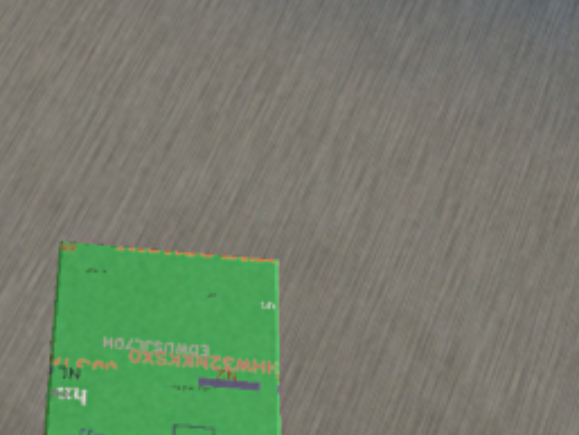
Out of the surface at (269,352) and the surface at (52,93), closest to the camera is the surface at (269,352).
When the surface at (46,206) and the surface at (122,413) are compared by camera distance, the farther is the surface at (46,206).
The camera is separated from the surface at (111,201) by 72.8 centimetres.
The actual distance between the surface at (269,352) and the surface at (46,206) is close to 27.5 centimetres.
